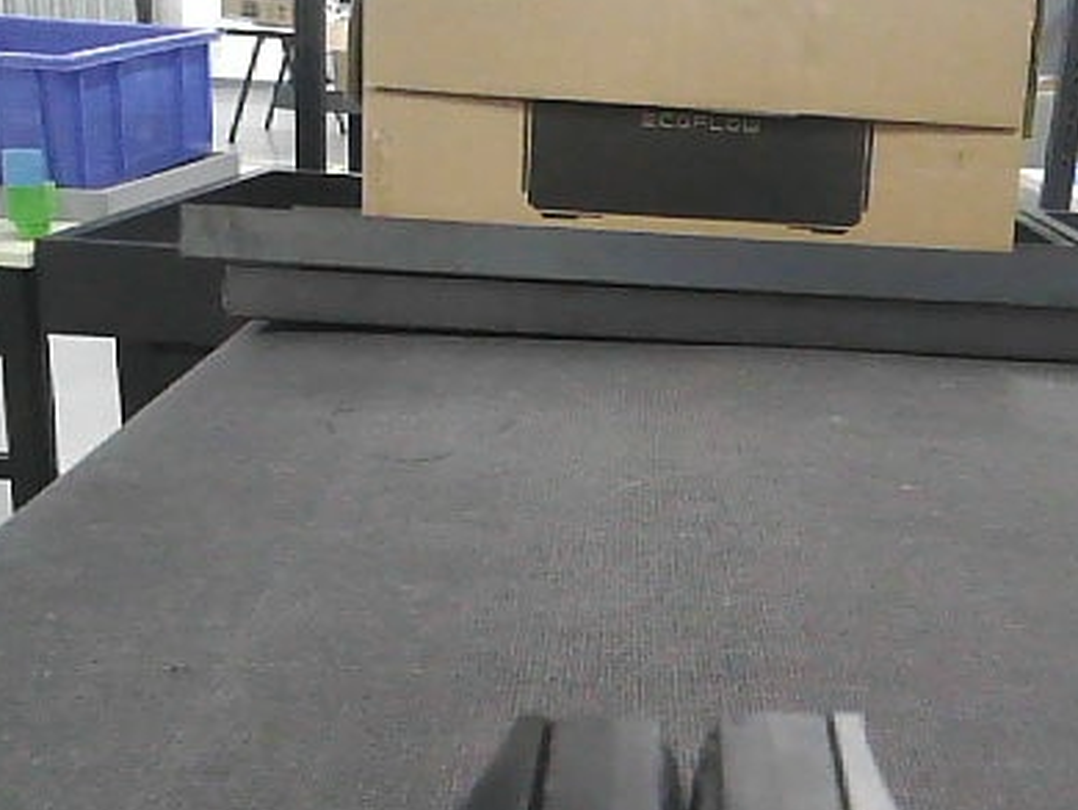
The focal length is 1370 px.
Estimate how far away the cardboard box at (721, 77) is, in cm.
92.6
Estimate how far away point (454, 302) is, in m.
0.94
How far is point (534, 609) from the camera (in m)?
0.55
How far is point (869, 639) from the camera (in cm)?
53.7
